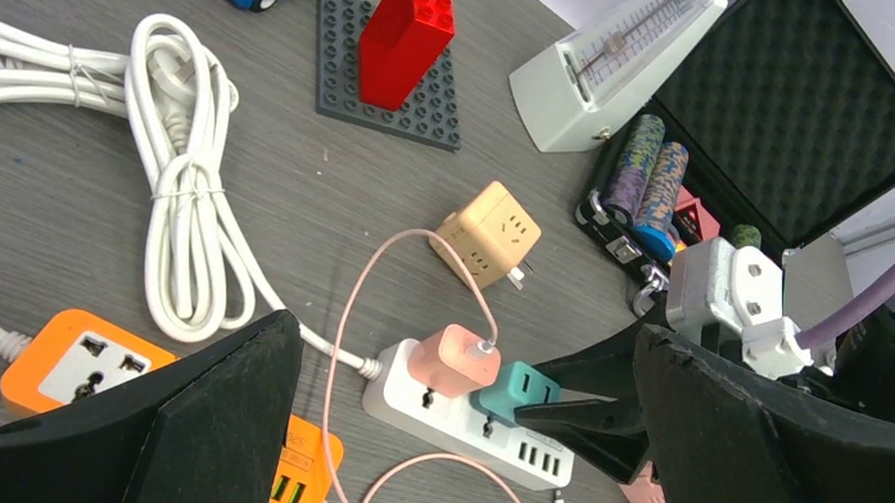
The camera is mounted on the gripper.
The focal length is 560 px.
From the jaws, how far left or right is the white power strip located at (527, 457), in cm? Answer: For the white power strip located at (527, 457): 3.6 cm right.
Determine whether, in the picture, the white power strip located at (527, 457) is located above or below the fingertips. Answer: The white power strip located at (527, 457) appears below the fingertips in the picture.
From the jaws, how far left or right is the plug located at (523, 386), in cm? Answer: For the plug located at (523, 386): 3.0 cm right.
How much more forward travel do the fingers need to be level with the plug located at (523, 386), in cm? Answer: 8.5 cm forward.
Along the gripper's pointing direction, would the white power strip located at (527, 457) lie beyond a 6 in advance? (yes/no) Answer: No.
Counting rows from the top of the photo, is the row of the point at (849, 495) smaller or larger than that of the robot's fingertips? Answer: The row number is larger for the point at (849, 495).
